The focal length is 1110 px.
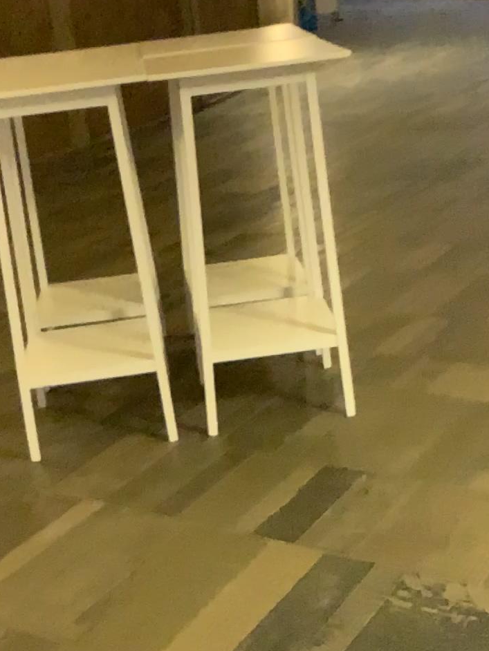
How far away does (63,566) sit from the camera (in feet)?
9.60

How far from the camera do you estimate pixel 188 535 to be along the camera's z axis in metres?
3.02

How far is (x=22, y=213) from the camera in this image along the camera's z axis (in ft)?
12.8

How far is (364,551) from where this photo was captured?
2848 millimetres

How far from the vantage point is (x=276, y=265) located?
434 centimetres

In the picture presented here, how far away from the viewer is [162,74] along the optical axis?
3358 millimetres

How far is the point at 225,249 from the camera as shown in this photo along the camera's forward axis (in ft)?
15.4

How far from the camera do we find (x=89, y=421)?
3.84 meters

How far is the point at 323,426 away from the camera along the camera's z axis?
11.8 ft

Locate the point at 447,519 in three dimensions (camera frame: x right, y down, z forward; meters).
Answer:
(0.54, 0.52, 2.96)
